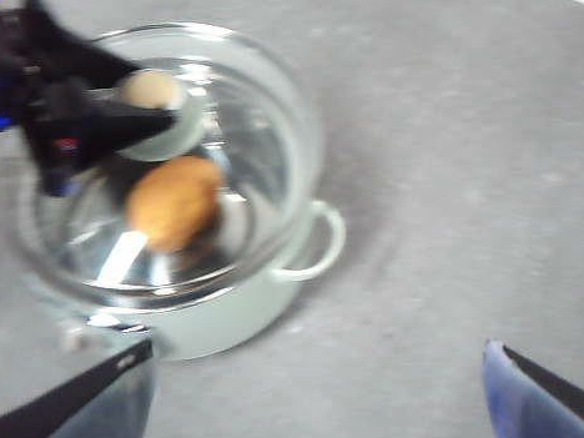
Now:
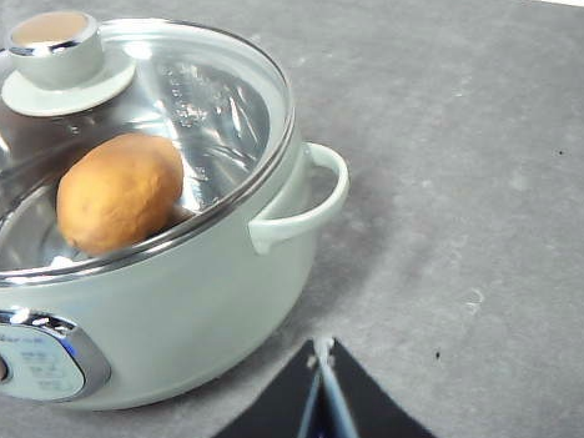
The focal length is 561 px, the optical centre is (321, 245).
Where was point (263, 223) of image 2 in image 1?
[280, 271]
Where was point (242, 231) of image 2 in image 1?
[265, 275]
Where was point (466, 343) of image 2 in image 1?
[409, 329]
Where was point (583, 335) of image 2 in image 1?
[489, 332]
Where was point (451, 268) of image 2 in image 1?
[409, 268]
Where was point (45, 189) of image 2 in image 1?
[111, 182]
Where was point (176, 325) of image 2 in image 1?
[218, 325]
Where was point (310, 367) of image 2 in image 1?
on the gripper
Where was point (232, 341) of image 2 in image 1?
[251, 326]
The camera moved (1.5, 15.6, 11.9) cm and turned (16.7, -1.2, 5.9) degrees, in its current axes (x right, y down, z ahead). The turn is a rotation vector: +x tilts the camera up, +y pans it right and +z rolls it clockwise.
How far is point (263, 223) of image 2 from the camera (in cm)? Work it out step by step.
Same point in image 1: (280, 271)
Lens distortion: small
Corrected for the turn = (280, 271) rotated by (-16.7, 1.2, -5.9) degrees = (302, 445)
Parallax in y = 445 - 223 = 222 px
Pixels from centre = 445 - 245 = 200 px
Depth = (focal length * move down - pixels from centre * move ahead) / parallax = (561 * 15.6 - 200 * 11.9) / 222 = (8751.6 - 2380) / 222 = 6371.6 / 222 = 28.7 cm
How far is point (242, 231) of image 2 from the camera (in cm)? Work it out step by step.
Same point in image 1: (265, 275)
Lens distortion: small
Corrected for the turn = (265, 275) rotated by (-16.7, 1.2, -5.9) degrees = (286, 452)
Parallax in y = 452 - 231 = 221 px
Pixels from centre = 452 - 245 = 207 px
Depth = (focal length * move down - pixels from centre * move ahead) / parallax = (561 * 15.6 - 207 * 11.9) / 221 = (8751.6 - 2463.3) / 221 = 6288.3 / 221 = 28.5 cm
